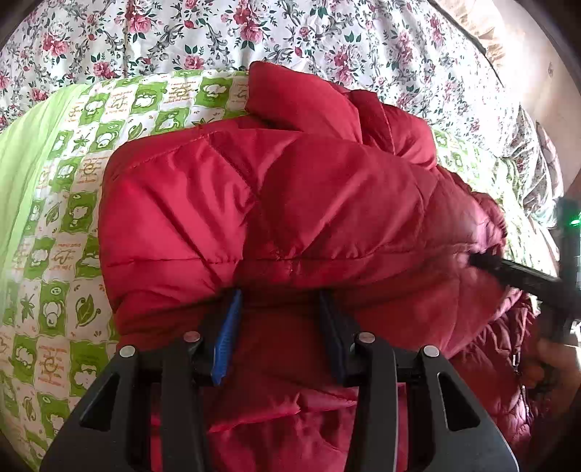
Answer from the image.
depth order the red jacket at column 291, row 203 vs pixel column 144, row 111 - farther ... pixel column 144, row 111
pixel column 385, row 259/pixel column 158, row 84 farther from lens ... pixel column 158, row 84
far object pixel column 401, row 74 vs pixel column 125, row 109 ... pixel column 401, row 74
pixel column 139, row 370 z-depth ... 5 centimetres
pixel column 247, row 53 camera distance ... 21 centimetres
